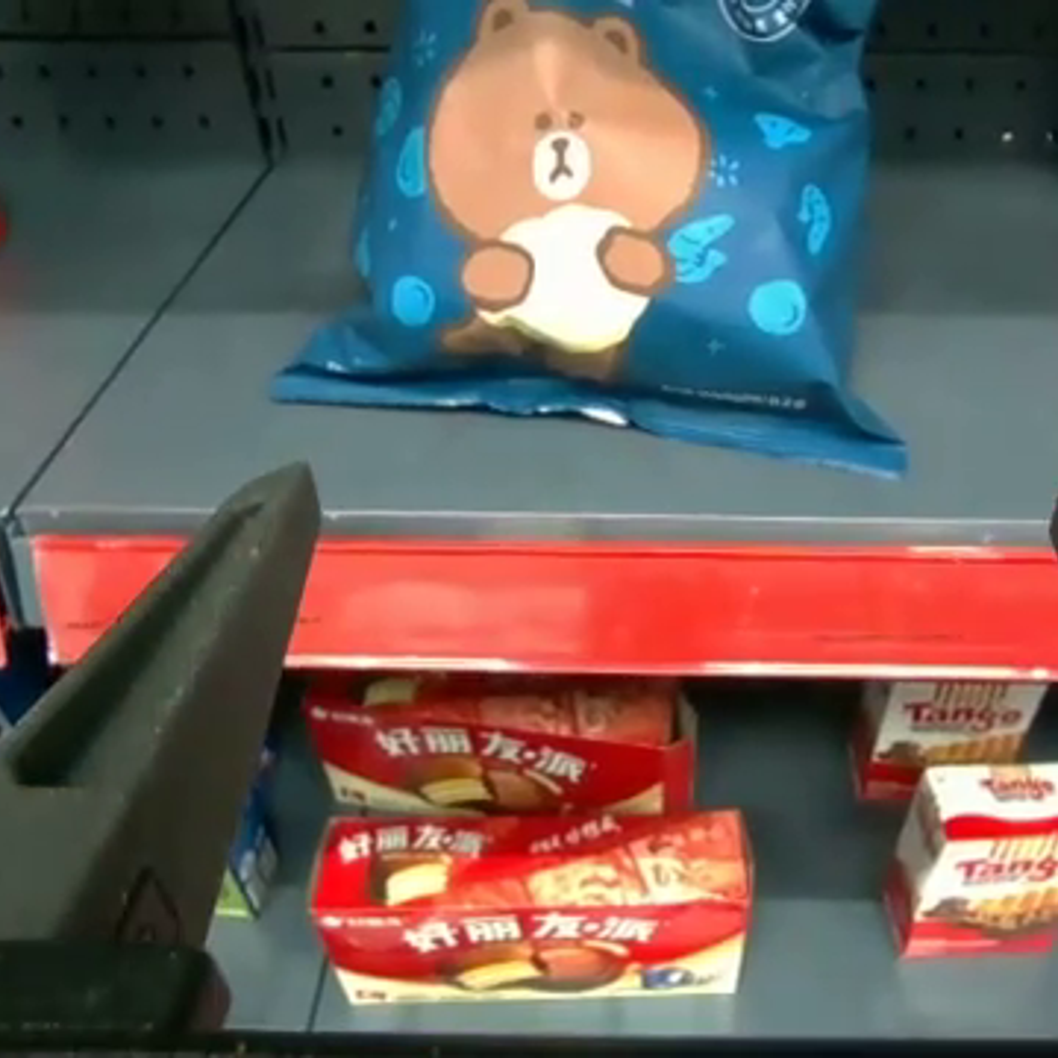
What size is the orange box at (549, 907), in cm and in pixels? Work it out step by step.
Real span ≈ 22.9 cm
Edge pixels: (312, 911), (747, 904)
Apparent span = √((747 - 312)² + (911 - 904)²) = 435 px
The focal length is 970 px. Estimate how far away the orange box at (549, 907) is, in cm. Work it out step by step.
Depth = focal length · real span / apparent span = 970 · 22.9 / 435 = 51.1 cm
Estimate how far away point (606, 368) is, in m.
0.311
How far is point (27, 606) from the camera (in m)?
0.295
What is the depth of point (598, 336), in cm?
30.1
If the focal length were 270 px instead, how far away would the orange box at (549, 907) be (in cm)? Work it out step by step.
Depth = focal length · real span / apparent span = 270 · 22.9 / 435 = 14.2 cm
